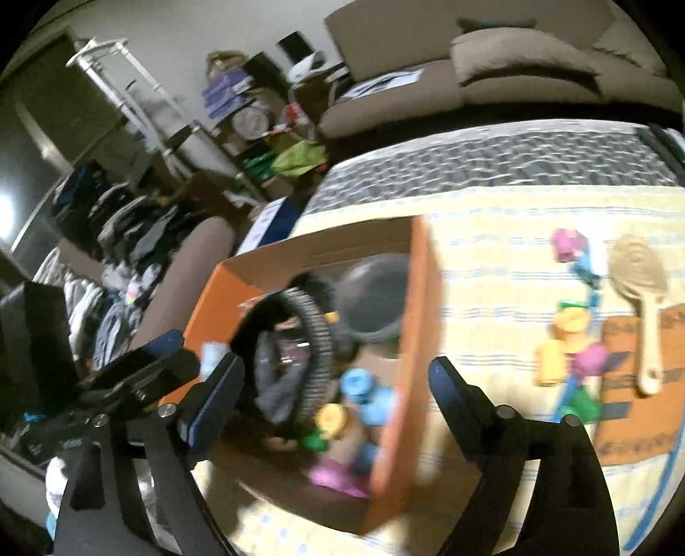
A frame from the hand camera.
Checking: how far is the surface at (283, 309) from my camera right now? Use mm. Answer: Estimated at 287 mm.
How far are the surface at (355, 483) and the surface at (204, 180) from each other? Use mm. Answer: My estimate is 950 mm.
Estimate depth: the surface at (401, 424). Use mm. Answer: The surface at (401, 424) sits about 127 mm away.
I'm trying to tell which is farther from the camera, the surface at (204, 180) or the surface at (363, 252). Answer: Looks like the surface at (204, 180).
